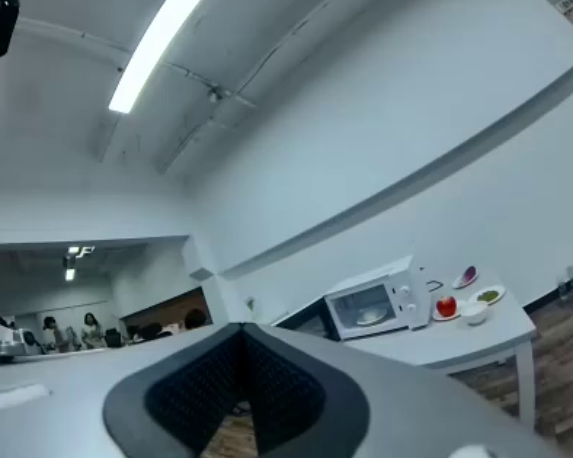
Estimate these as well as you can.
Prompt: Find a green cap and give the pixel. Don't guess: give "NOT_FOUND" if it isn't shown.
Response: NOT_FOUND

